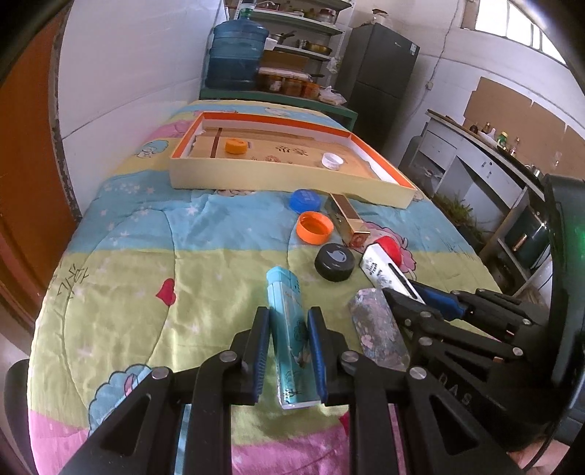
- Give the depth of the spot at pixel (378, 301) relative to the camera. Answer in meters. Use a full sentence.
- The range from the camera to the spot at pixel (378, 301) is 0.136 meters.
- Does the teal box at (287, 322) fall at a range of less than 0.07 meters from the camera? (yes/no)
- no
- how far away is the spot at pixel (274, 414) from the teal box at (287, 322)
Answer in meters. Use a full sentence.
- The teal box at (287, 322) and the spot at pixel (274, 414) sit about 0.050 meters from each other.
- Can you estimate how far the spot at pixel (372, 246) is from the floral box at (377, 329)? Answer in meters. Use a full sentence.
- Going straight from the floral box at (377, 329) to the spot at pixel (372, 246) covers 0.065 meters.
- What depth does the camera see the floral box at (377, 329) at? Answer in meters. Use a full sentence.
- The scene depth at the floral box at (377, 329) is 0.126 meters.
- How much distance separates the camera from the spot at pixel (135, 130)? Answer in meters. Use a full sentence.
- The camera sees the spot at pixel (135, 130) at a depth of 0.251 meters.
- Check if the spot at pixel (337, 385) is closer to camera than the spot at pixel (274, 414). (yes/no)
- yes
